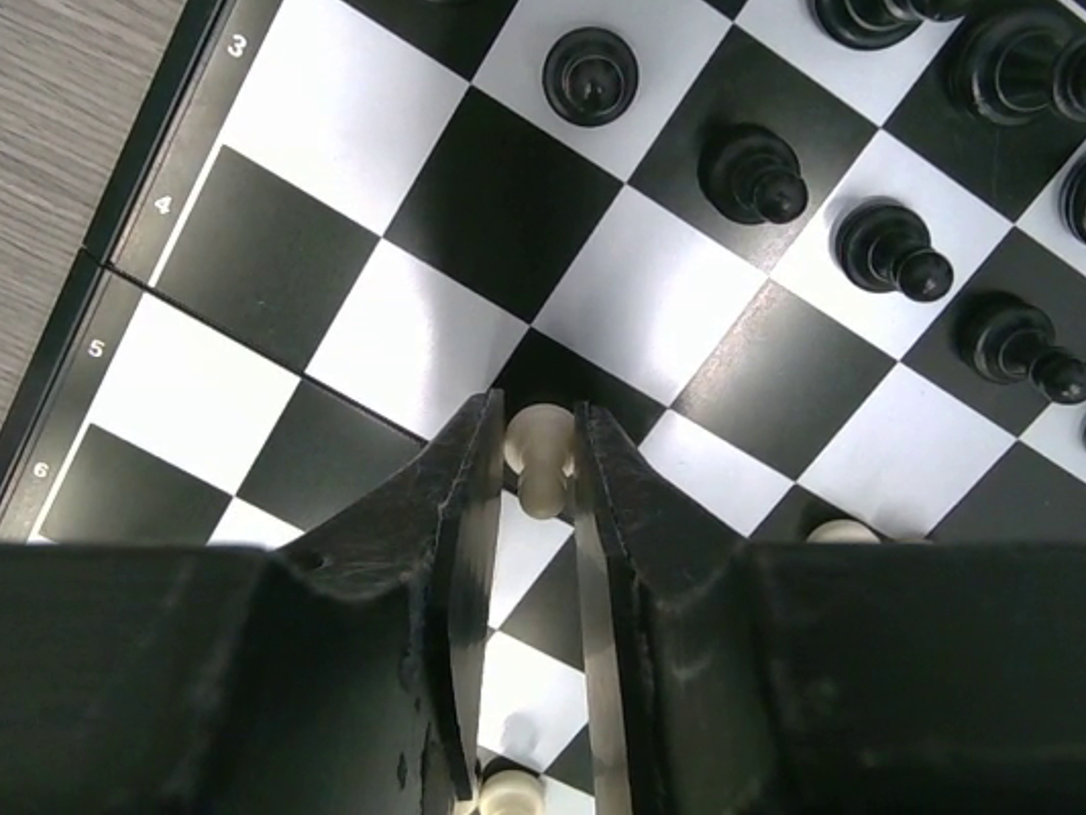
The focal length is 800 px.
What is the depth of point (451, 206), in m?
0.14
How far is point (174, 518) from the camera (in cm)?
16.4
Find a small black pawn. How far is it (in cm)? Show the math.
Pixel: (883, 239)
Edges: (887, 292), (905, 209)
Apparent size = sqrt((905 - 887)^2 + (292 - 209)^2) = 85 px
Physical size: about 1.4 cm
Depth = focal length * physical size / apparent size = 800 * 1.4 / 85 = 13.2 cm
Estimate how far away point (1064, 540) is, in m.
0.17
